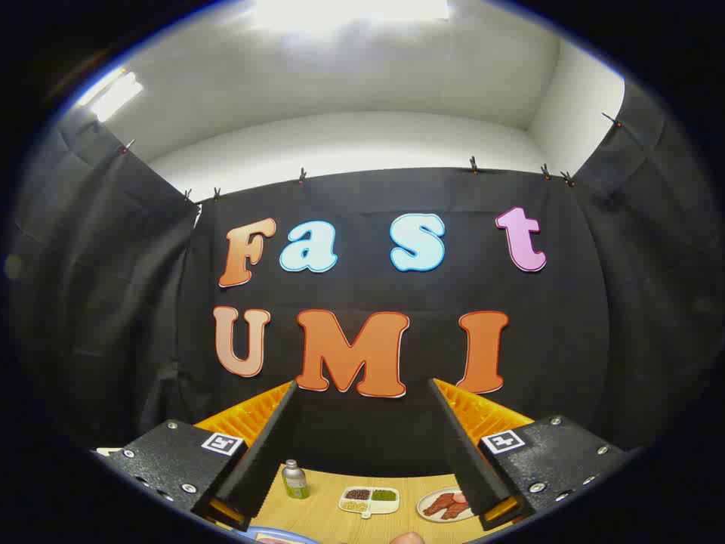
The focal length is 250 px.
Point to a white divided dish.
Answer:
(369, 501)

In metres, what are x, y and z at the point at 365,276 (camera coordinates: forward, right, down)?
(0.836, 0.011, 0.016)

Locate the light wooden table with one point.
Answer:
(322,514)

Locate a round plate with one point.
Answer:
(444, 505)

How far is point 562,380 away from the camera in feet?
1.733

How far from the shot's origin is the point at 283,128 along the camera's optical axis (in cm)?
176.6

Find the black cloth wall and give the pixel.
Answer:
(103, 301)

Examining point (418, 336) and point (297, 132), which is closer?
point (418, 336)

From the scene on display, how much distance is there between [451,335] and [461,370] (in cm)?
12.6

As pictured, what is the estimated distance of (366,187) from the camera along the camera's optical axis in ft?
3.371

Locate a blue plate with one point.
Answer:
[279, 533]

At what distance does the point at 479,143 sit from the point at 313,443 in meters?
2.263

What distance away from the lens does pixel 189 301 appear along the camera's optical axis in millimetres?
1045

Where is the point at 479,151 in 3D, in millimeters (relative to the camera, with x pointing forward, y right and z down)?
(1470, 854, -1027)

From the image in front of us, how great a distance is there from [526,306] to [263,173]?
182.2 cm

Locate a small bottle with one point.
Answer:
[294, 480]

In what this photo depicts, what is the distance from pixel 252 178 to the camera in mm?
1585

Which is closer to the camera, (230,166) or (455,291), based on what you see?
(455,291)

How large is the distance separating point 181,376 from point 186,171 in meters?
2.214

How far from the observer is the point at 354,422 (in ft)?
2.115

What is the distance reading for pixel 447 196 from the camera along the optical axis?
901 millimetres

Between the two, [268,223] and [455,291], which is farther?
[268,223]

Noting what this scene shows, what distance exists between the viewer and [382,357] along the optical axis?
2.316 ft
